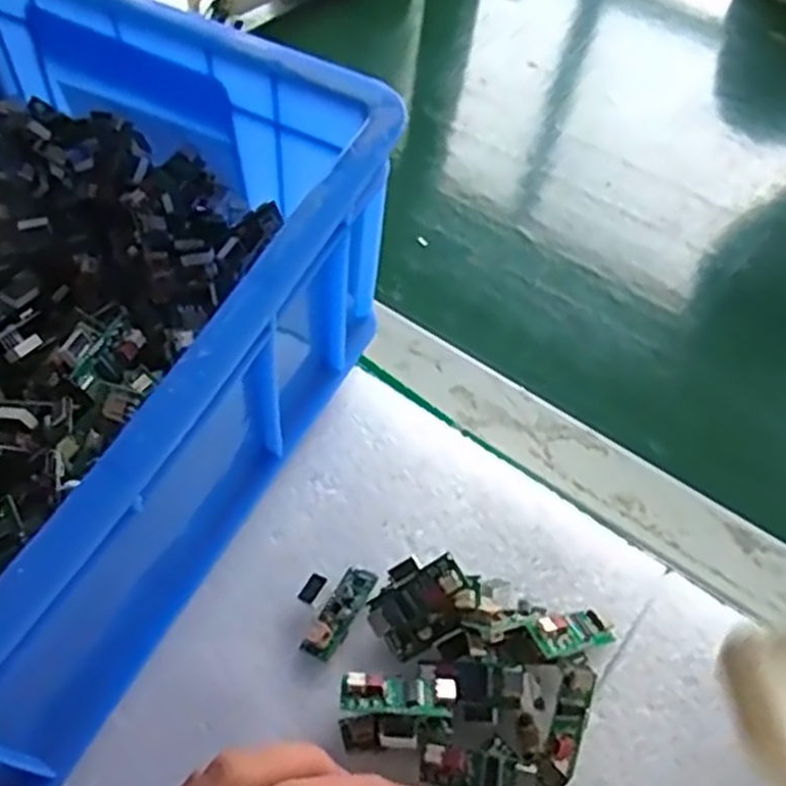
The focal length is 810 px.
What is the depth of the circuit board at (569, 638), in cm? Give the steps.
Edges: (534, 644), (602, 620)
Actual size ≈ 2.6 cm
Apparent size = sqrt((602 - 534)^2 + (644 - 620)^2) = 72 px
Depth = focal length * actual size / apparent size = 810 * 2.6 / 72 = 29.2 cm
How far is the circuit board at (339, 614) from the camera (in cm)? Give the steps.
Edges: (366, 569), (312, 655)
Actual size ≈ 3.9 cm
Apparent size = sqrt((366 - 312)^2 + (655 - 569)^2) = 102 px
Depth = focal length * actual size / apparent size = 810 * 3.9 / 102 = 31.0 cm
